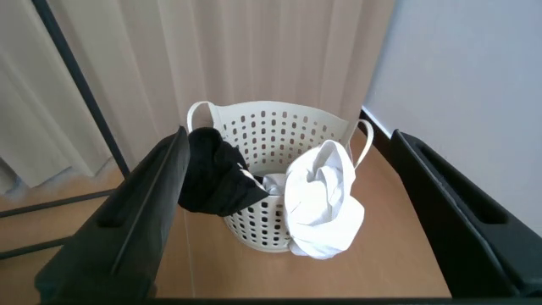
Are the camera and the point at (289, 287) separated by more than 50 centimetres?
yep
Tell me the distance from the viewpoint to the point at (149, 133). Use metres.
Looks like 1.064 metres.
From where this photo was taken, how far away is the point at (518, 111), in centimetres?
Estimated at 66.5 centimetres.
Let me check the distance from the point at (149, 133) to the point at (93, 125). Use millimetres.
Somewhere around 187 millimetres.
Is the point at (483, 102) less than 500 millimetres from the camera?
nope
